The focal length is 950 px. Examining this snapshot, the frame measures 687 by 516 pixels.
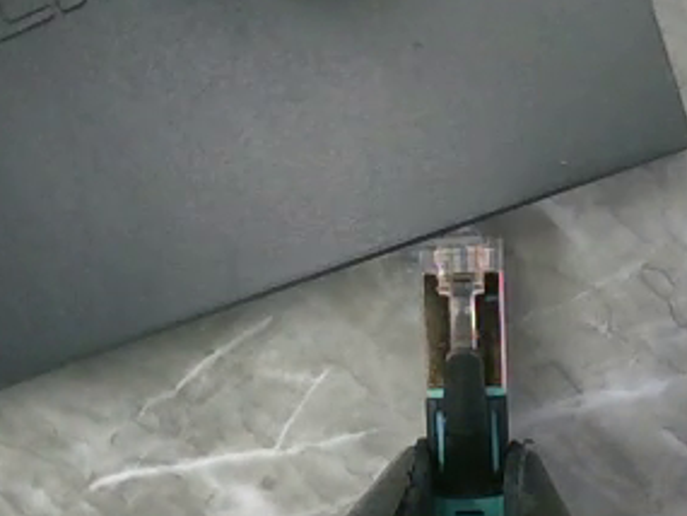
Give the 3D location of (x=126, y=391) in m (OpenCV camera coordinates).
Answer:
(-0.037, 0.024, 0.173)

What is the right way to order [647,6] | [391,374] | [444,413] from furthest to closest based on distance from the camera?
[391,374], [444,413], [647,6]

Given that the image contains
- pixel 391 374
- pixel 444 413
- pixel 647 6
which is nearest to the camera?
pixel 647 6

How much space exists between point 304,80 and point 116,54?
0.084 ft

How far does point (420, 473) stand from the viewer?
0.130m

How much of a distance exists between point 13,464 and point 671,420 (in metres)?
0.119

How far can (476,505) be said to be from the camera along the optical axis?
138mm

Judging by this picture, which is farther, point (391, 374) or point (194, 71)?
point (391, 374)

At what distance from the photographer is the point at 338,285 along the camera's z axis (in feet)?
0.520

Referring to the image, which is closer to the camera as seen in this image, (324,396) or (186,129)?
(186,129)

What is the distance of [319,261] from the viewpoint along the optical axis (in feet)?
0.431

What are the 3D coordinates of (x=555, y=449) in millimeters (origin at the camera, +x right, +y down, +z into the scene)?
(35, 32, 152)

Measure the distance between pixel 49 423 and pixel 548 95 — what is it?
0.110 meters

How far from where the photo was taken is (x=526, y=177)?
0.405 feet

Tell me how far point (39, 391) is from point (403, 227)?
8.5 cm

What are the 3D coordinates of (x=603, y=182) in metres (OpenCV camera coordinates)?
(0.040, -0.012, 0.143)

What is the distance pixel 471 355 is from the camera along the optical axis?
0.136 metres

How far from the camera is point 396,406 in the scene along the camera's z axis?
159mm

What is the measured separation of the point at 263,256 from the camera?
0.437ft

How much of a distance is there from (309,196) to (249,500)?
6.7cm

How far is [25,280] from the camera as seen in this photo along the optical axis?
5.73 inches

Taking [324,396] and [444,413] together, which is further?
[324,396]

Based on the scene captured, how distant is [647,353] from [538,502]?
0.140ft
